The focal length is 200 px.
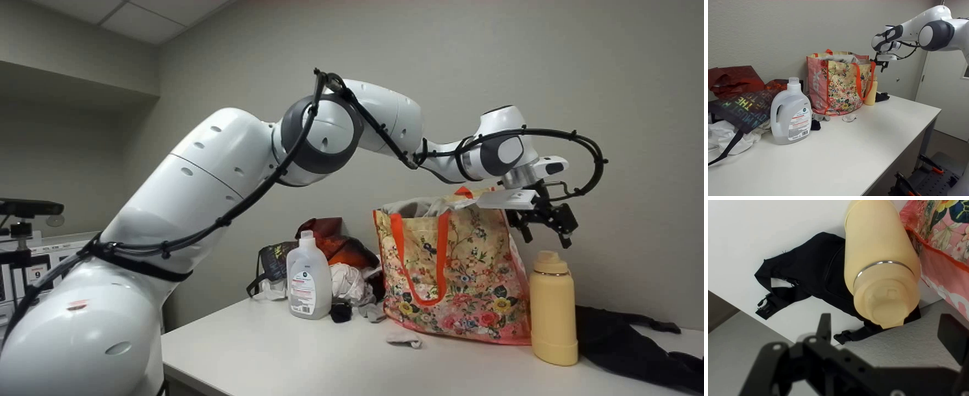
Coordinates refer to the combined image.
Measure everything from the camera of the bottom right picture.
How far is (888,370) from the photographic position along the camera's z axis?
9.0cm

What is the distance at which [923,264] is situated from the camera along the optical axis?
1.018 feet

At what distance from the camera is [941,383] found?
0.083 meters

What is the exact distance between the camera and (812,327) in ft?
2.035

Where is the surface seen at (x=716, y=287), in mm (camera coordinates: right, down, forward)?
(-307, -27, 518)

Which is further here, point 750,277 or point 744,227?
point 750,277

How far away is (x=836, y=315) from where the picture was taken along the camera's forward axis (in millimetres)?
576

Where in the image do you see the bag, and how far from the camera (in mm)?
[968, 246], 207 mm

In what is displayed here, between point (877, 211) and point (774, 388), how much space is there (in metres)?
0.256

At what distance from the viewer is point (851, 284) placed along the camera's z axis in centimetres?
23.4

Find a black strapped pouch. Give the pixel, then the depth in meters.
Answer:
(818, 265), 0.390 meters

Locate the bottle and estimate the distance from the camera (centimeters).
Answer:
[880, 246], 21.2 centimeters

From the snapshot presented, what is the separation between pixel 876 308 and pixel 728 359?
133.3 cm

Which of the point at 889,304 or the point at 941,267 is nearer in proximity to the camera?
the point at 889,304

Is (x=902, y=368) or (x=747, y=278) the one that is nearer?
(x=902, y=368)

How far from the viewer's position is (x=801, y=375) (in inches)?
4.63

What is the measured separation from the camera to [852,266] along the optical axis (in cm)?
22.5

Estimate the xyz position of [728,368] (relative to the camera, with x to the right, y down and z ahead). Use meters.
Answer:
(-0.624, 0.404, 1.166)

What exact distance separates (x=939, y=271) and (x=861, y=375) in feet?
0.784

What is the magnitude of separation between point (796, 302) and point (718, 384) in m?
0.920
